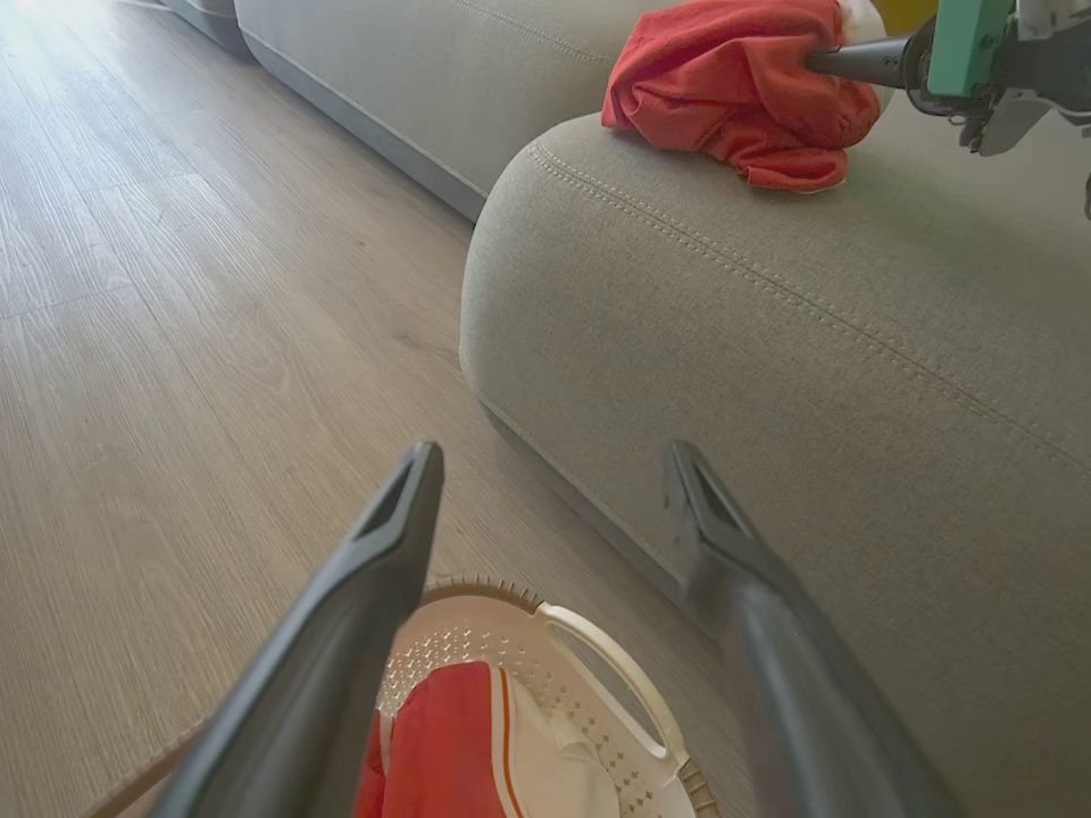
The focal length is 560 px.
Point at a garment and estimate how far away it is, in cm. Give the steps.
Pixel: (715, 92)
Opposite edges: (607, 95), (875, 95)
Size in the image = 875 - 607 = 268 px
Real size ≈ 16.1 cm
Distance from the camera = focal length · real size / size in the image = 560 · 16.1 / 268 = 33.6 cm
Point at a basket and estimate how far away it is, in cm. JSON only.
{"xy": [483, 620], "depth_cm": 36.0}
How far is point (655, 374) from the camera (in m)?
0.355
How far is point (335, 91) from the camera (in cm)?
101.9
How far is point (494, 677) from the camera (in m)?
0.363
